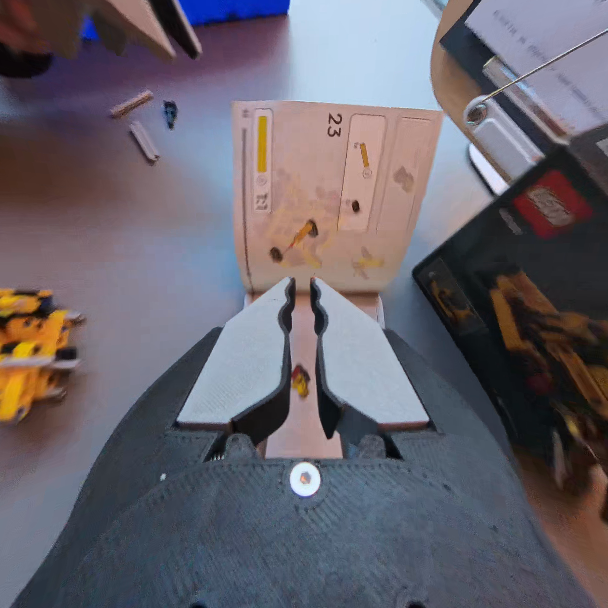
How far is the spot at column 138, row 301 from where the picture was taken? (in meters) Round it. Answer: I'd say 0.18 meters.
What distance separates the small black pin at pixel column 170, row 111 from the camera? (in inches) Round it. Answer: Approximately 9 inches.
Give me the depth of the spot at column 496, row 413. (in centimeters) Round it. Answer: Roughly 18 centimeters from the viewpoint.
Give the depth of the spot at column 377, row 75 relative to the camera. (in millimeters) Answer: Approximately 260 millimeters.
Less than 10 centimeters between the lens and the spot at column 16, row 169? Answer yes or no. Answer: No
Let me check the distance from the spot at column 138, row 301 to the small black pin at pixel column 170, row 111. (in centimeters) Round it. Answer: ~17 centimeters
